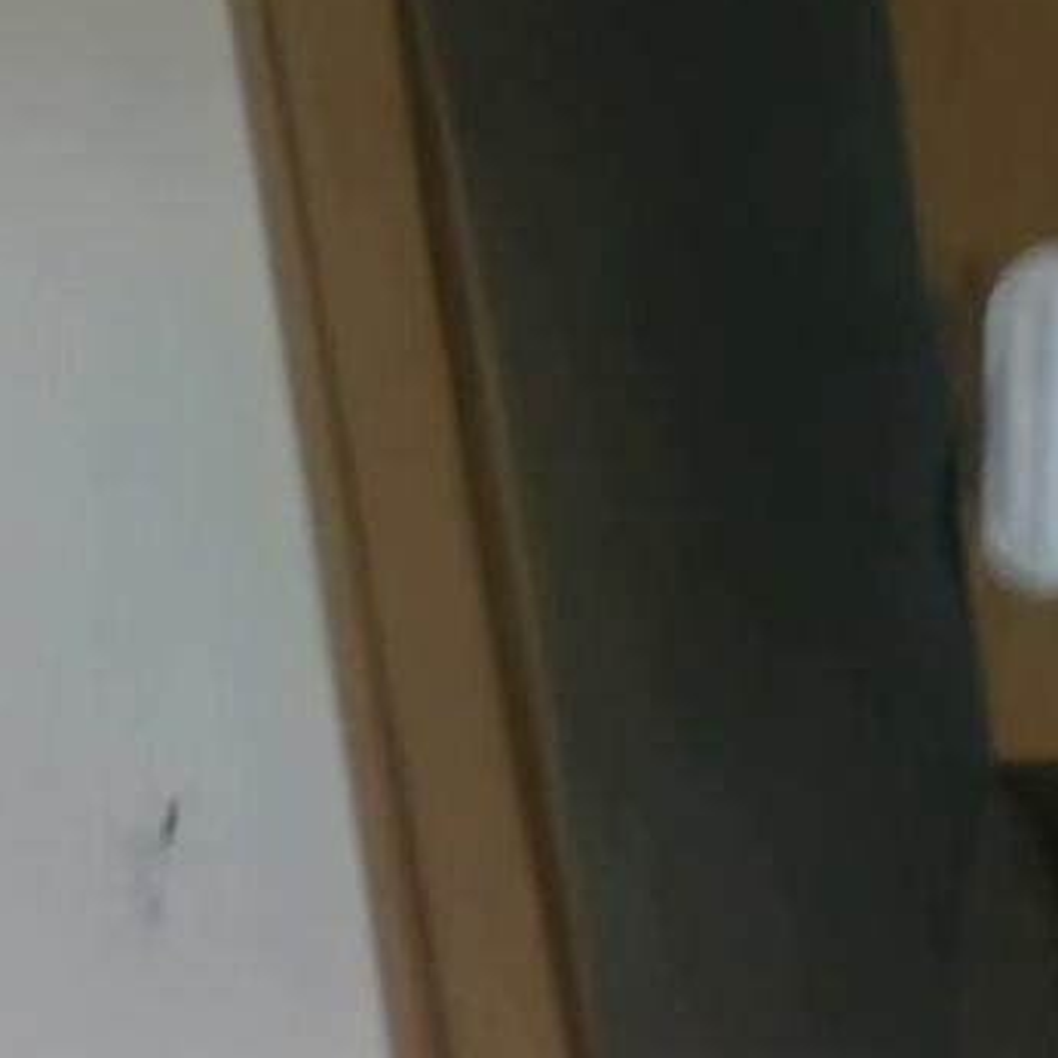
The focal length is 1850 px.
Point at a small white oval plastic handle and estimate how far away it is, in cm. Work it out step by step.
Pixel: (1053, 329)
Endpoints: (1051, 243), (1051, 596)
Size in pixels = 596 - 243 = 353 px
Physical size ≈ 4.4 cm
Distance = focal length * physical size / size in pixels = 1850 * 4.4 / 353 = 23.1 cm
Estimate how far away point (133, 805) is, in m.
0.28
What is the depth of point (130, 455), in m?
0.28
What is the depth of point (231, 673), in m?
0.30
